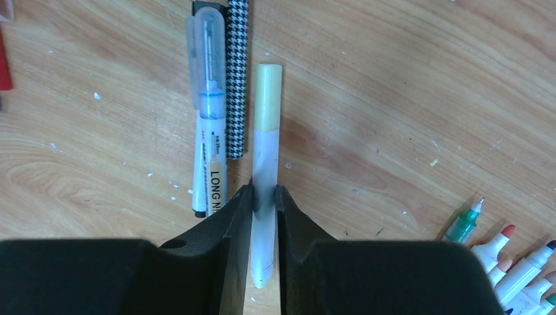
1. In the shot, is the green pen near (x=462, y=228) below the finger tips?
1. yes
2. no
1
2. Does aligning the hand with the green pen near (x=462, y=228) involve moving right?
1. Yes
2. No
1
